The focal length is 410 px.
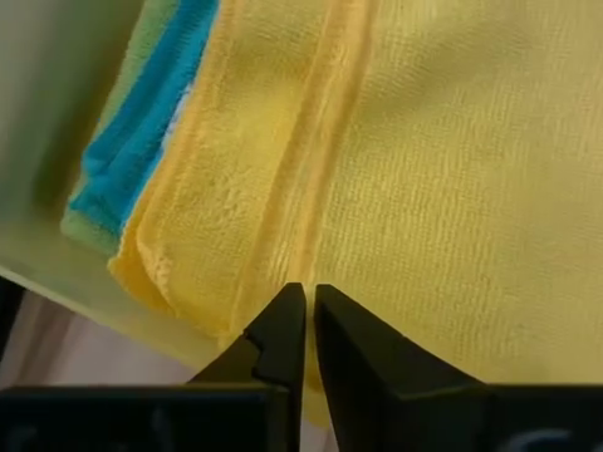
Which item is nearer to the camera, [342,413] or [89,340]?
[342,413]

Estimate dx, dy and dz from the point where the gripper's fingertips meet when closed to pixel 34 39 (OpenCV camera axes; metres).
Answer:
(-0.096, -0.086, 0.026)

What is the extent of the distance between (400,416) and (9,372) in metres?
0.162

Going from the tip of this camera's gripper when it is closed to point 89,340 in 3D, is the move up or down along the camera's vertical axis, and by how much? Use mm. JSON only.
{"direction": "down", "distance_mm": 24}

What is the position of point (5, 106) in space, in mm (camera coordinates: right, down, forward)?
(-102, -41, 132)

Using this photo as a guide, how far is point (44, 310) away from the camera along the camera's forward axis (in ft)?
0.496

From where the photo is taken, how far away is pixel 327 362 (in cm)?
8.8

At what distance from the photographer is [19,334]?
0.492ft

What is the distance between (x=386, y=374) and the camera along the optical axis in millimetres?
61

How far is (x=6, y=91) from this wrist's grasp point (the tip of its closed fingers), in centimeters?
12.5

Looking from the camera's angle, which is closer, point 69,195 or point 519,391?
point 519,391

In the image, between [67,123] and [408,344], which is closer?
[408,344]

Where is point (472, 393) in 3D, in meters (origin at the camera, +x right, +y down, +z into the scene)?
(0.015, 0.015, 0.037)

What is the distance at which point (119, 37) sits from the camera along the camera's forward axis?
155mm

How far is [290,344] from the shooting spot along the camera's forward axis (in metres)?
0.070

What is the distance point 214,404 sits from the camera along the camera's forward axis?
0.112 feet

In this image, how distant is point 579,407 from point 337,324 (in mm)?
47

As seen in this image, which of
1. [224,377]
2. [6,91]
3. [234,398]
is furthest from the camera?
[6,91]

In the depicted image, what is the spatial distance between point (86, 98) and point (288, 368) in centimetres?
14.3

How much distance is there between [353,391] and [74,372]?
128 millimetres

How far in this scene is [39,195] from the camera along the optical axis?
14.7 cm

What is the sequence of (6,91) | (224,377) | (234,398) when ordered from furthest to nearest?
(6,91)
(224,377)
(234,398)

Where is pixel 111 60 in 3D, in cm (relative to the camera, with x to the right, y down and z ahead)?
(-7.6, -6.6, 15.6)

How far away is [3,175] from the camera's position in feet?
0.443

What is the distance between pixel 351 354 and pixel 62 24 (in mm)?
153

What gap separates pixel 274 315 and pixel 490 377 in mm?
83

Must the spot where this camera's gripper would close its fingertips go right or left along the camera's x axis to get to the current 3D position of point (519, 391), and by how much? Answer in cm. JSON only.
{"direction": "right", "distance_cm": 1.7}
